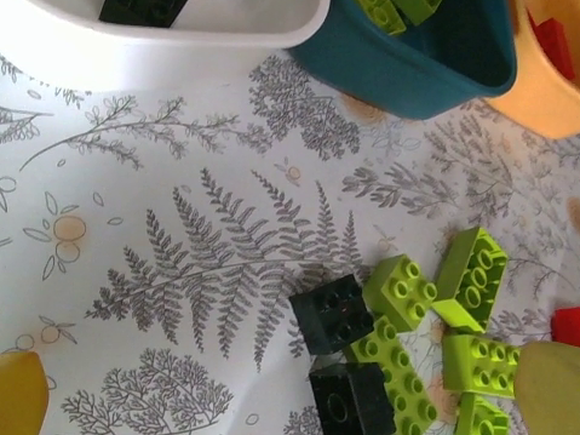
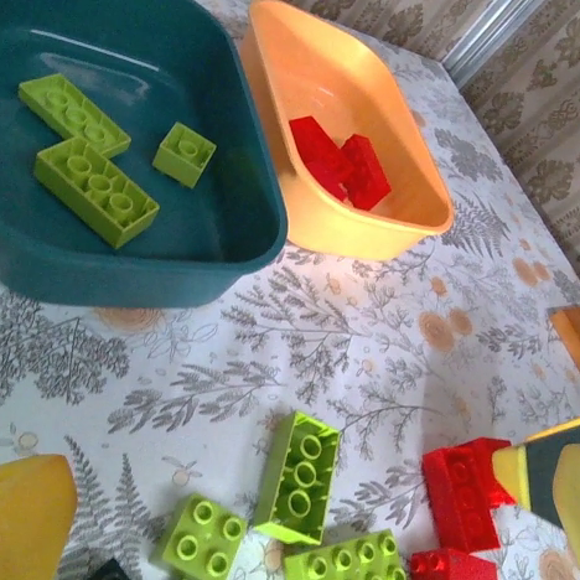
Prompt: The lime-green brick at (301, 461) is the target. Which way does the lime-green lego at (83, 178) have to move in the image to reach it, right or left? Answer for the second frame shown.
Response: Right

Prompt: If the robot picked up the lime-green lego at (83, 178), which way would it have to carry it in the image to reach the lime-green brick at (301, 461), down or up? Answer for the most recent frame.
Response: Down

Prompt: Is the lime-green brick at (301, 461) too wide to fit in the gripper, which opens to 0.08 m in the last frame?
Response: No

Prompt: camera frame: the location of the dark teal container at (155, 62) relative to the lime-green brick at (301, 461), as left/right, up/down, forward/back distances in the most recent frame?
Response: Left: 0.115 m / up: 0.274 m / forward: 0.113 m

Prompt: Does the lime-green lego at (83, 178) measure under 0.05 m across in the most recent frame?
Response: Yes

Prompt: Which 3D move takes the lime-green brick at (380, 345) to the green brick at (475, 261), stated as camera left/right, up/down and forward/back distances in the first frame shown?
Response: Right: 0.073 m / up: 0.039 m / forward: 0.051 m

